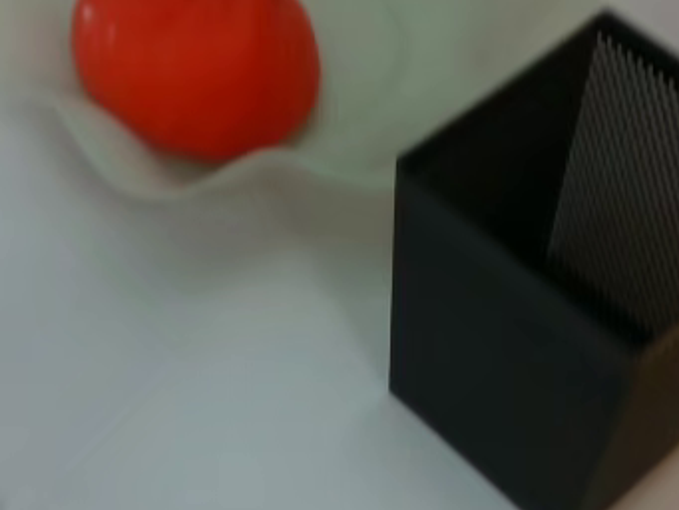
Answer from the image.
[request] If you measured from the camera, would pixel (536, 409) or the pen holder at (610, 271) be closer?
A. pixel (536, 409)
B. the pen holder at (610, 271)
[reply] A
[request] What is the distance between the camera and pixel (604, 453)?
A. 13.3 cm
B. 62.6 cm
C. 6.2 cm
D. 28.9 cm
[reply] D
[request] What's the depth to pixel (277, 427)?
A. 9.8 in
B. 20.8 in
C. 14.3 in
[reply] C
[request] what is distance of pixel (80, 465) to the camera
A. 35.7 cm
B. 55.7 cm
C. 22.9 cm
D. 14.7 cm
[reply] A
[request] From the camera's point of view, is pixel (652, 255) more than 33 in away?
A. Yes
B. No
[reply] B
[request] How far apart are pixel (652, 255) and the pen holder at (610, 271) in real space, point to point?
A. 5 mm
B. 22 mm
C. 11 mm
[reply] B
